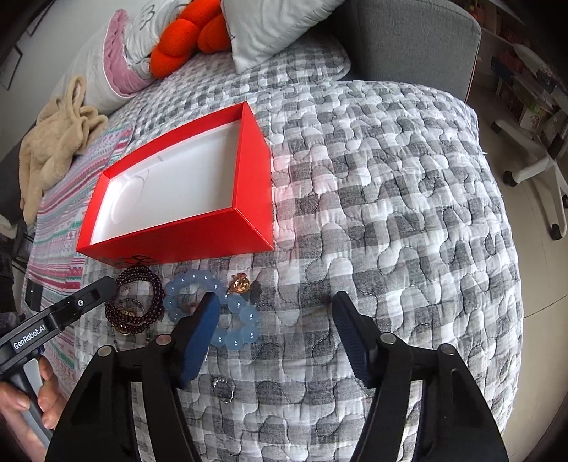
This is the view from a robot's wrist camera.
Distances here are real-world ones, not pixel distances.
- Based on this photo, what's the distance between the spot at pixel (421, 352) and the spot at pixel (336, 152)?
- 15.2 cm.
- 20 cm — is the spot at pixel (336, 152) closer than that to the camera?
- Yes.
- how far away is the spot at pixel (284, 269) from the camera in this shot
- 14.0 cm.
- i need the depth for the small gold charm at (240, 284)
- 14.4 cm.
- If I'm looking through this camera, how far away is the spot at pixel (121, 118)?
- 50.0 cm.
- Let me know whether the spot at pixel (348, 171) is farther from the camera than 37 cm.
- No.
